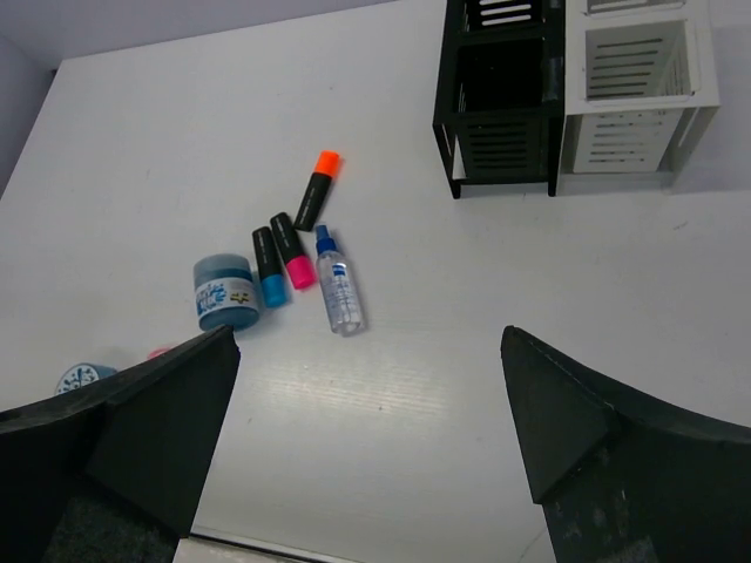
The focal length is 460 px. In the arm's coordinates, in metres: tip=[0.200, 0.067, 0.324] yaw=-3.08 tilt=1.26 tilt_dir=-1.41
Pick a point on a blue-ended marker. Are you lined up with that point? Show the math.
Blue-ended marker: at (270, 266)
Where the gripper would land if lowered straight down: (482, 418)
Gap right in the picture ≈ -0.229 m
Gap up in the picture ≈ 0.172 m
Picture right, in the arm's axes = (cos(yaw), sin(yaw)) = (cos(-3.08), sin(-3.08)) = (-0.998, -0.062)
Picture up, in the arm's axes = (-sin(yaw), cos(yaw)) = (0.062, -0.998)
Move = gap right · picture right + gap up · picture up = -0.229 · (-0.998, -0.062) + 0.172 · (0.062, -0.998) = (0.239, -0.157) m
Goal = tip + move = (0.200, 0.067) + (0.239, -0.157) = (0.439, -0.090) m
Distance to move = √(0.239² + (-0.157)²) = 0.286 m
Lined up (within 0.02 m)? 0.286 ≥ 0.02, so no
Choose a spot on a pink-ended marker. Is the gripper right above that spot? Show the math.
Pink-ended marker: at (298, 264)
Where the gripper would land if lowered straight down: (482, 418)
Gap right in the picture ≈ -0.192 m
Gap up in the picture ≈ 0.170 m
Picture right, in the arm's axes = (cos(yaw), sin(yaw)) = (cos(-3.08), sin(-3.08)) = (-0.998, -0.062)
Picture up, in the arm's axes = (-sin(yaw), cos(yaw)) = (0.062, -0.998)
Move = gap right · picture right + gap up · picture up = -0.192 · (-0.998, -0.062) + 0.170 · (0.062, -0.998) = (0.202, -0.158) m
Goal = tip + move = (0.200, 0.067) + (0.202, -0.158) = (0.402, -0.091) m
Distance to move = √(0.202² + (-0.158)²) = 0.256 m
Lined up (within 0.02 m)? 0.256 ≥ 0.02, so no
